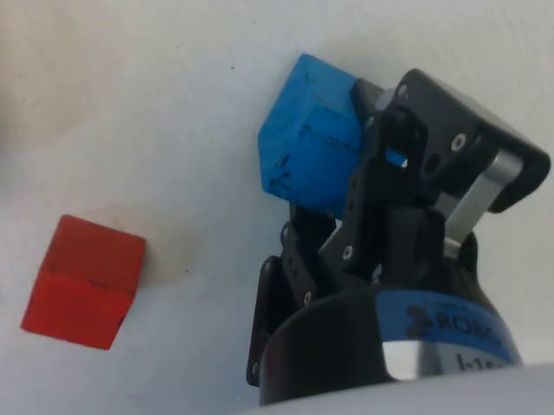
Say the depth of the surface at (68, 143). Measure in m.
0.276 m or so.
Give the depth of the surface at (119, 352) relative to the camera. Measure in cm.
Close to 37.7 cm.
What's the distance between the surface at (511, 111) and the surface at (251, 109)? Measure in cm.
The distance is about 14.0 cm.
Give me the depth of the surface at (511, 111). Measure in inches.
Somewhere near 11.3 in.
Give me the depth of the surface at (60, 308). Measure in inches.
About 11.0 in from the camera.
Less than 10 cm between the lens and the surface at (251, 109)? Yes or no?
No.
